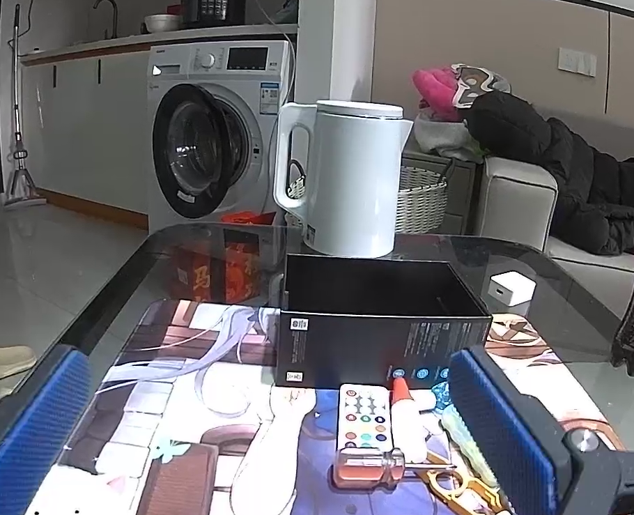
When you look at this picture and think about how far things are from the camera, which would you say is nearer, pixel 61,375 or the remote control at 366,419?

pixel 61,375

I'm trying to tell which is farther from the camera, pixel 175,90 or pixel 412,294.

pixel 175,90

In this image, which is closer: the desk at 148,263 or the printed mat at 162,458?

printed mat

What distance is pixel 120,436 from the camera at in metres? Number only.

0.267

Estimate the distance between the camera and pixel 302,410. (in metres) Number only.

0.324

